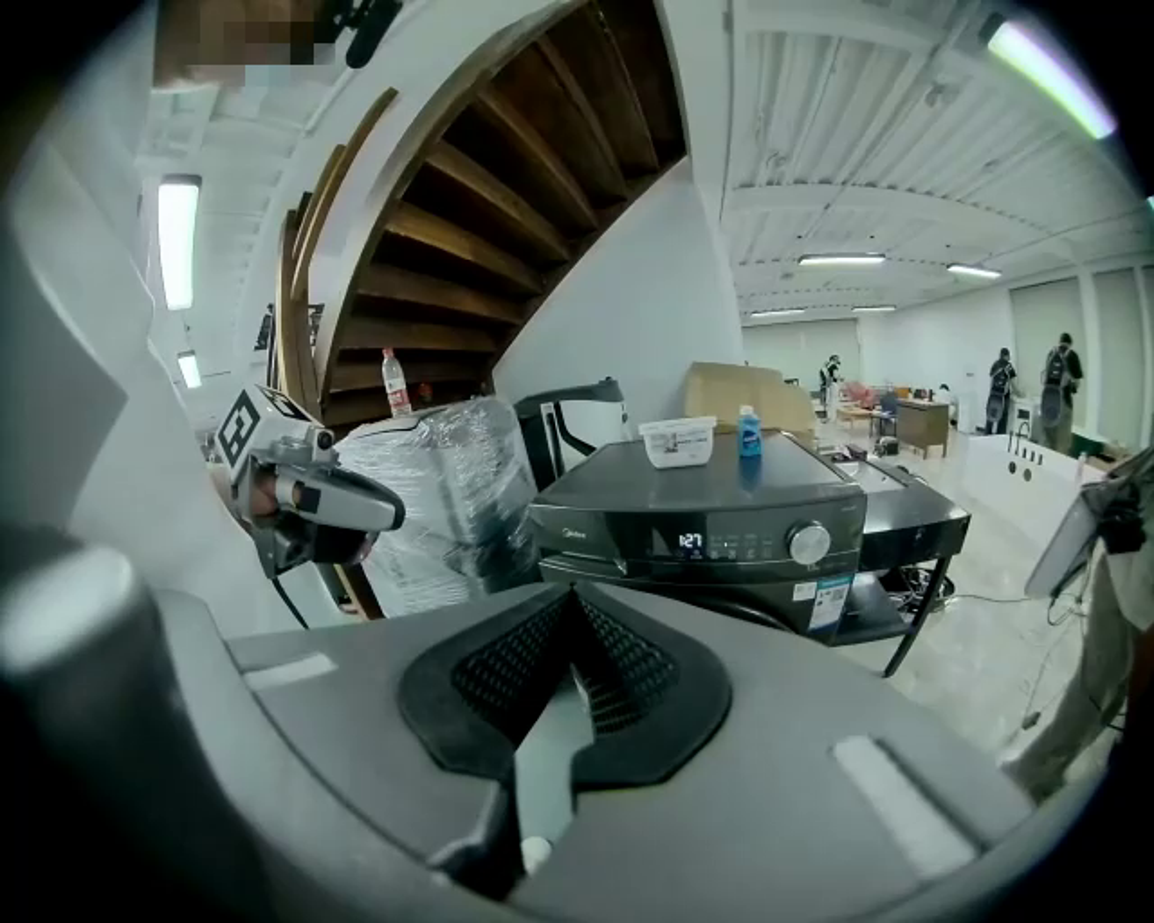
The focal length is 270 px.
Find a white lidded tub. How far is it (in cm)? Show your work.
Location: (678, 440)
Edge pixels: (643, 446), (713, 440)
Size in the image = √((713 − 643)² + (446 − 440)²) = 70 px
Actual size ≈ 15.3 cm
Depth = focal length × actual size ÷ size in the image = 270 × 15.3 ÷ 70 = 59.0 cm
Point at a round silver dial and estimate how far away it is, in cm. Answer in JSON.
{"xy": [810, 539], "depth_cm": 31.1}
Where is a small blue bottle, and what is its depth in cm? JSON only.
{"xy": [747, 433], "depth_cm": 54.9}
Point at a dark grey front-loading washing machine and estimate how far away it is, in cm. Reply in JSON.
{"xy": [722, 512], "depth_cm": 36.9}
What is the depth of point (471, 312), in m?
1.411
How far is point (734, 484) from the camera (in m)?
0.440
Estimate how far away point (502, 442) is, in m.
0.893
